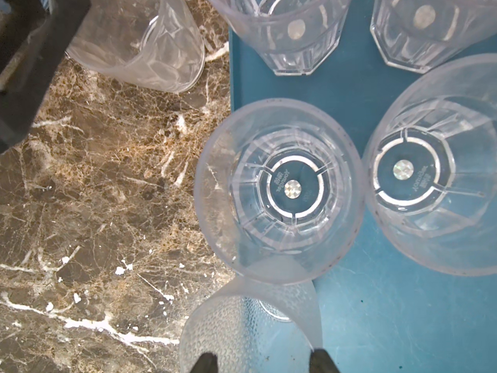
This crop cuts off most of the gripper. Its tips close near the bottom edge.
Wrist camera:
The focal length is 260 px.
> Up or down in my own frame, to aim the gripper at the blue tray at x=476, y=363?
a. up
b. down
b
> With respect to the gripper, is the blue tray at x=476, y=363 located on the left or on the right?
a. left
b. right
b
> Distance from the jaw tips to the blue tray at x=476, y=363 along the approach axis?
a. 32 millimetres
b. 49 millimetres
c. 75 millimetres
c
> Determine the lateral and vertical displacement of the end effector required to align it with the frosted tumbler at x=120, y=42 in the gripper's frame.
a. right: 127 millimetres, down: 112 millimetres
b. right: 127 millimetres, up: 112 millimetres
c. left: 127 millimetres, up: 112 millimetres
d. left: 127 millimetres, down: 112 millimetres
c
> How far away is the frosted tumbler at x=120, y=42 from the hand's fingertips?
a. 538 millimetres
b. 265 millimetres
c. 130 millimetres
b
